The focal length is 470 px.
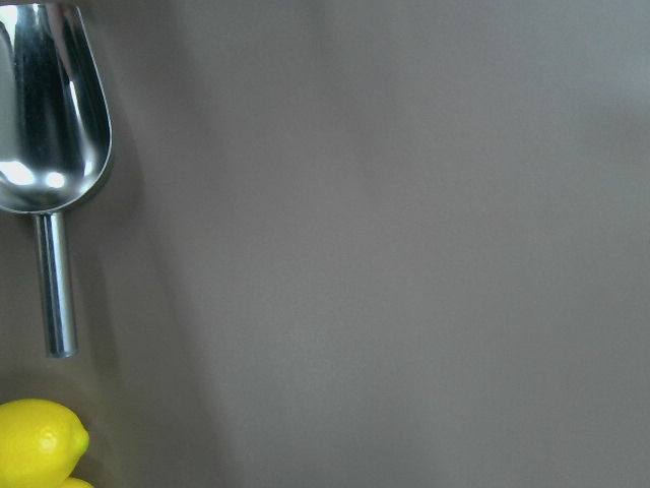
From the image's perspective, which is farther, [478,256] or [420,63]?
[478,256]

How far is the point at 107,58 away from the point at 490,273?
0.334 m

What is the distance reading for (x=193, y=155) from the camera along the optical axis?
0.350 meters

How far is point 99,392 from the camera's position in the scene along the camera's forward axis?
1.212ft

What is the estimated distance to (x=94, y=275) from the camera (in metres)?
0.356

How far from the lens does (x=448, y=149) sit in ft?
1.200

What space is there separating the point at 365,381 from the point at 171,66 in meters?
0.286

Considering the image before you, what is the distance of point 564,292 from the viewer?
392 millimetres

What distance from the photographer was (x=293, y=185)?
359mm

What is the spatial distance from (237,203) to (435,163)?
156mm

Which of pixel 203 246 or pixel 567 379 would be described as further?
pixel 567 379

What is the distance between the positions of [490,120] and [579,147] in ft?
0.256

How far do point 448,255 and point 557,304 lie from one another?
0.343ft

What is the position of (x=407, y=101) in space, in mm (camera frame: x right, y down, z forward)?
(62, -108, 358)

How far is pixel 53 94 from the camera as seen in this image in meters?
0.316

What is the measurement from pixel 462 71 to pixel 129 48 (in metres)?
0.246

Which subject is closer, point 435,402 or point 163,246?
point 163,246

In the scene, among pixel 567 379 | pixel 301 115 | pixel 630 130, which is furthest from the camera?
pixel 567 379

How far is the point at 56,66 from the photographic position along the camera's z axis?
0.317 metres

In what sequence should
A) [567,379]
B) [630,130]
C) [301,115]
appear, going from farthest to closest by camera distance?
[567,379]
[630,130]
[301,115]

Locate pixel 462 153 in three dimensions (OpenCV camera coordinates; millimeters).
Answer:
(107, -70, 367)

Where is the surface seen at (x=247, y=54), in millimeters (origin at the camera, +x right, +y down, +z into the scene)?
(-58, -137, 342)

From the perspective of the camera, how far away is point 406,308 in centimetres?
38.2
